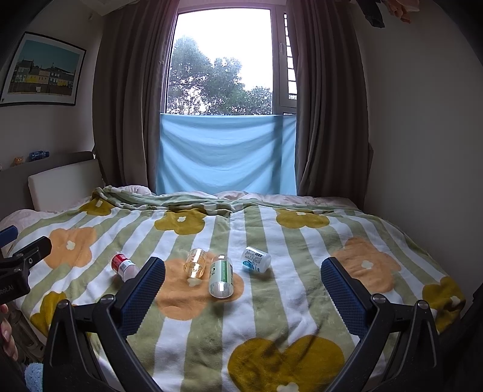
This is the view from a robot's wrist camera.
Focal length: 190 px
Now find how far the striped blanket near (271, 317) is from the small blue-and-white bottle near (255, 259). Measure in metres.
Close to 0.189 m.
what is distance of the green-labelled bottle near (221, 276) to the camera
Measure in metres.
Somewhere near 0.427 m.
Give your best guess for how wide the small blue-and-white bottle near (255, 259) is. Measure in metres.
I'd estimate 0.092 m.
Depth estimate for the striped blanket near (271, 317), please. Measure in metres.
Depth: 0.363 m.
